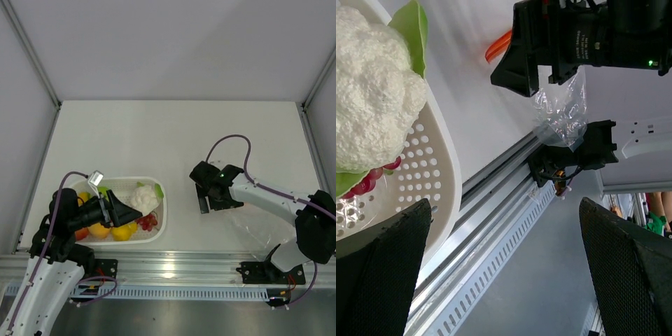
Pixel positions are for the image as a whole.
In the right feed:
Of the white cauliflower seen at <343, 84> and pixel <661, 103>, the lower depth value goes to the white cauliflower seen at <343, 84>.
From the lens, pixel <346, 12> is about 0.17m away.
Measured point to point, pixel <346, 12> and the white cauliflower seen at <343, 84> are 0.05m apart.
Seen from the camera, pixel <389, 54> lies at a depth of 0.18m.
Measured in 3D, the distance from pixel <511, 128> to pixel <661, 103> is 0.49m.
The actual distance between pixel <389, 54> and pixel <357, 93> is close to 0.04m.
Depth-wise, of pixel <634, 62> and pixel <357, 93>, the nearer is pixel <357, 93>.
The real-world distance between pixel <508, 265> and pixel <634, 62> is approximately 0.34m.
